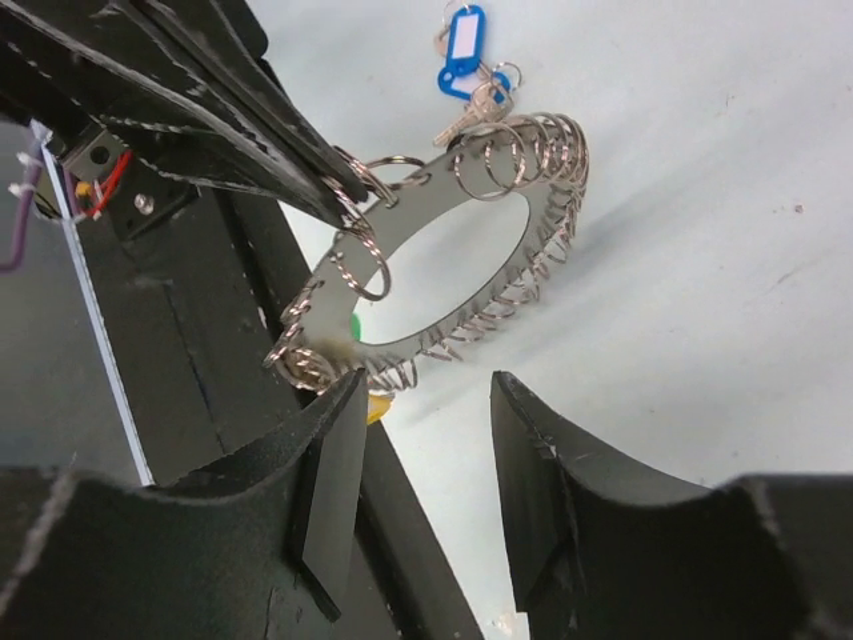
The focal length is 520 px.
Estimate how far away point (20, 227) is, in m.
0.405
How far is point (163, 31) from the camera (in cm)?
12.2
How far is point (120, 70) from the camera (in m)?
0.119
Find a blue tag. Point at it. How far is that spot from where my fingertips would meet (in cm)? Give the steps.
Where the fingertips would meet: pixel (428, 382), depth ~ 14.9 cm
Blue tag: pixel (467, 39), depth ~ 32.5 cm
Ahead = object depth - fingertip depth = 32.5 - 14.9 = 17.6 cm
Right of the fingertips ~ 2.3 cm
Down from the fingertips ~ -19.5 cm
Total distance = sqrt(ahead**2 + right**2 + down**2) = sqrt(17.6**2 + 2.3**2 + (-19.5)**2) = 26.4 cm
